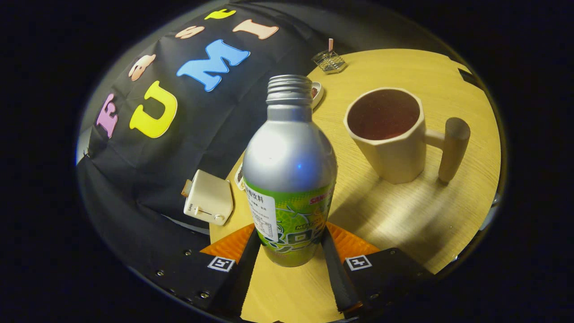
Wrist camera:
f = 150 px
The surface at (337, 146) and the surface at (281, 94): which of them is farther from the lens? the surface at (337, 146)
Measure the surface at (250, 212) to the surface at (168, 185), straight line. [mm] 589mm
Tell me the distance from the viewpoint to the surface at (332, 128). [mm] 290mm
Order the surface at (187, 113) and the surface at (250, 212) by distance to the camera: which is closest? the surface at (250, 212)
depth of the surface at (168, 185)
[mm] 567mm
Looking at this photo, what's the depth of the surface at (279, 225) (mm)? 89mm
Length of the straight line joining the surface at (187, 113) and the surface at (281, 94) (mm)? 703mm
